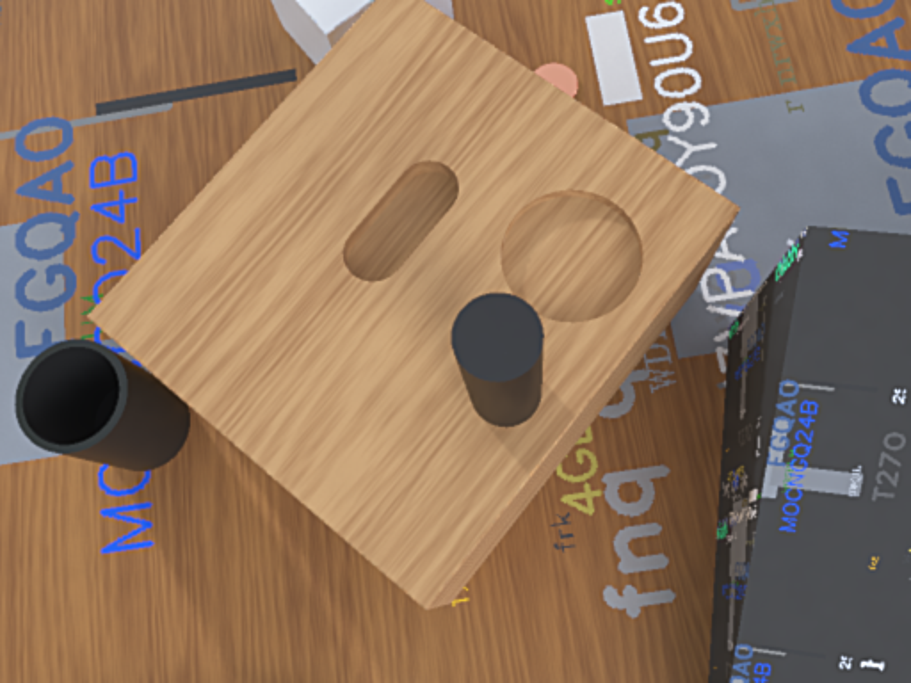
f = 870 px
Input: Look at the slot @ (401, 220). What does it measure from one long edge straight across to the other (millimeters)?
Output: 18
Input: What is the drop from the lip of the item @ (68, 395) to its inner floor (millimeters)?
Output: 44
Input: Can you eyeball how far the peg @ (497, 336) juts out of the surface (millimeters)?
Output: 55
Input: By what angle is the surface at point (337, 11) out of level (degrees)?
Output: 1
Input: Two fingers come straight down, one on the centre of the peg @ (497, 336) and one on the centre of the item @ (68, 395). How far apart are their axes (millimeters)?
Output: 132
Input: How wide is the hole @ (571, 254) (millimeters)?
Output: 39
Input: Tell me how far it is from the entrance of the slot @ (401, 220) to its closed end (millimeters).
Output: 7
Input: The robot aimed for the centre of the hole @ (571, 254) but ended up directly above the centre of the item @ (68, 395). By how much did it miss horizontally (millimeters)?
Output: 155
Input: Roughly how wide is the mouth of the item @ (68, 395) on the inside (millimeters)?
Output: 31
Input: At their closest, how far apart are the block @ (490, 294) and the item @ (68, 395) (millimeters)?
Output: 5
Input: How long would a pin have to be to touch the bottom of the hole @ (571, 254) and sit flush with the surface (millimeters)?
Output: 5
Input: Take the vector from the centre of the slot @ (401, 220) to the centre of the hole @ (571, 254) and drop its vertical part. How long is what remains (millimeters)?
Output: 49
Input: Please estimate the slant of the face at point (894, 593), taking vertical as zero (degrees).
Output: 62
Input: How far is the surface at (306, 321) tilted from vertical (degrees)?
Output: 90
